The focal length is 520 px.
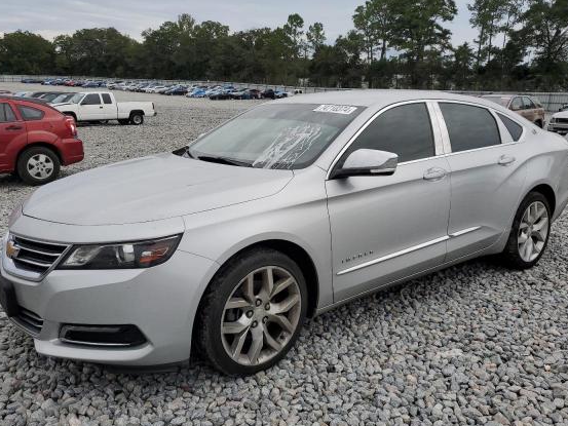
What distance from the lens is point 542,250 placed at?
4944 millimetres

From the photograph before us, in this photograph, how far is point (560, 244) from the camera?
571cm

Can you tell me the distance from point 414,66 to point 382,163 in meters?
74.6

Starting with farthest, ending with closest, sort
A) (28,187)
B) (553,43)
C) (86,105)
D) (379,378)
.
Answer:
(553,43) → (86,105) → (28,187) → (379,378)

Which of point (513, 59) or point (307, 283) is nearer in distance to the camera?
point (307, 283)

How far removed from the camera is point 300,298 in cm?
313

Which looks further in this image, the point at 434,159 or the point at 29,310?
the point at 434,159

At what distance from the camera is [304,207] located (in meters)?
3.08

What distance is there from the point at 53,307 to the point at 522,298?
3496 millimetres

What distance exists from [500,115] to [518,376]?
2472 millimetres

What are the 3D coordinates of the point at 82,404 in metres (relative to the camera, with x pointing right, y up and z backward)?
(-1.09, -1.04, -2.82)

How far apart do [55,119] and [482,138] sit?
24.9ft

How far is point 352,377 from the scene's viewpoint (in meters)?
3.10

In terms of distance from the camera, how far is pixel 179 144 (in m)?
14.9

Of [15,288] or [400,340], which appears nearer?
[15,288]

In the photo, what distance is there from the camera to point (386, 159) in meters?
3.10

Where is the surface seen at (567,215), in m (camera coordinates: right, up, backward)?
(3.89, -0.03, -7.16)

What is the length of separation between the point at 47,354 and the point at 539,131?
15.0 ft

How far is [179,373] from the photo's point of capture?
10.2 feet

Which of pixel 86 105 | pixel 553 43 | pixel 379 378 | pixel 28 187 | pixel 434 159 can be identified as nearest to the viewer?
pixel 379 378

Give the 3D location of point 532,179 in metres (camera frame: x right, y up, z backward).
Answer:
(2.17, 0.30, -4.58)

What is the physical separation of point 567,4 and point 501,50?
9.46m

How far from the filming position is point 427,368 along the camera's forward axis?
126 inches
